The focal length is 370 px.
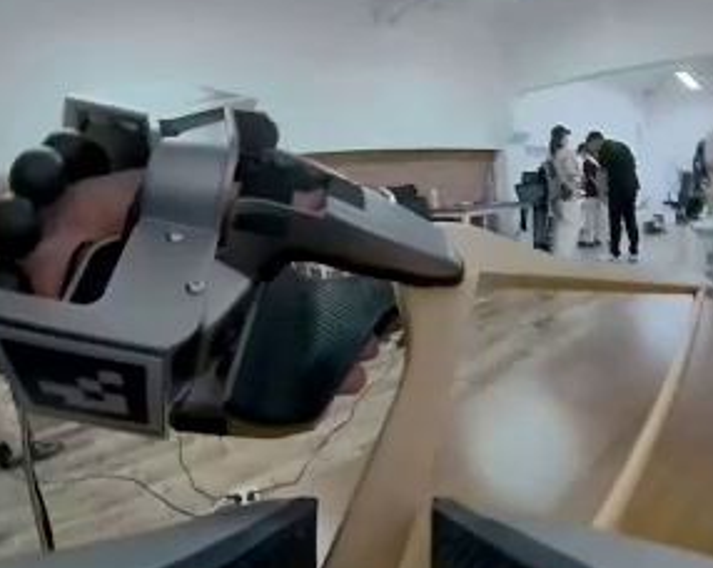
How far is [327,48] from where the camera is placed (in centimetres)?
324.2

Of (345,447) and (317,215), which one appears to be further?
(345,447)

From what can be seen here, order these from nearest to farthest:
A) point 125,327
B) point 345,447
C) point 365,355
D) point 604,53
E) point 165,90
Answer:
point 125,327
point 365,355
point 345,447
point 165,90
point 604,53

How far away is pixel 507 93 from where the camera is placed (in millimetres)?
4347

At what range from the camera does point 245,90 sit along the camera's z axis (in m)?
2.98

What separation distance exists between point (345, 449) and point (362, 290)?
1.45 meters

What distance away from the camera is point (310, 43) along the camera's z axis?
3156 millimetres

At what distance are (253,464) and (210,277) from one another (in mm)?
1565

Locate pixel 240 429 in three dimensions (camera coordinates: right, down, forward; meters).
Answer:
(-0.049, 0.060, 0.146)

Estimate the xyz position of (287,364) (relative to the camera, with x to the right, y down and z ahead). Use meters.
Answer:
(-0.030, 0.035, 0.159)

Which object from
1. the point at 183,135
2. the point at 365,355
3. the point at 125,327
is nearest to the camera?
the point at 125,327

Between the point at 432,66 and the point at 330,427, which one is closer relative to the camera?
the point at 330,427

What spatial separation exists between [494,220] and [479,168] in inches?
28.81

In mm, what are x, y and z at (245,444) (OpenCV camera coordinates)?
(-504, 715, 1565)

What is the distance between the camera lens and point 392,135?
372.7cm

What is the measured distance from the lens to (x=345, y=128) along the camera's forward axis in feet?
11.41

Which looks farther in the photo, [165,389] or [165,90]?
[165,90]

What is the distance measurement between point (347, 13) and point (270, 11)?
774 millimetres

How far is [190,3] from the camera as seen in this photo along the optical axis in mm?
2601

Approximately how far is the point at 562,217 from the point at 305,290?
432.5 cm

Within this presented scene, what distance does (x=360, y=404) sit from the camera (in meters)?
1.80

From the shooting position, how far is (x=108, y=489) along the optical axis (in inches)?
51.23

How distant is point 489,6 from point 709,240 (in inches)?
165.88
